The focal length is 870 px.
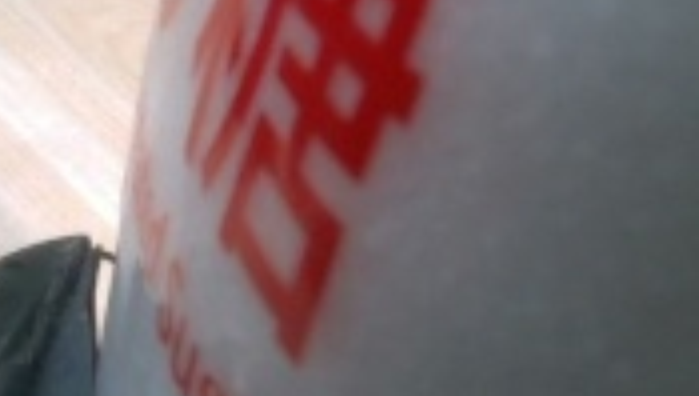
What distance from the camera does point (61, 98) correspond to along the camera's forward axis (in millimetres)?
249

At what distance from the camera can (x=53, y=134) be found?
233 millimetres

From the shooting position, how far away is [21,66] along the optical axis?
26.1 cm

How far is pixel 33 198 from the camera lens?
0.682 ft

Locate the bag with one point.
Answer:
[673, 238]

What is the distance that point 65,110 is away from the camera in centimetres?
24.4

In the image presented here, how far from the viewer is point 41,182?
0.700ft

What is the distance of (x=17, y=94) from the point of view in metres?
0.247

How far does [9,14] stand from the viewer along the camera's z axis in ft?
0.946
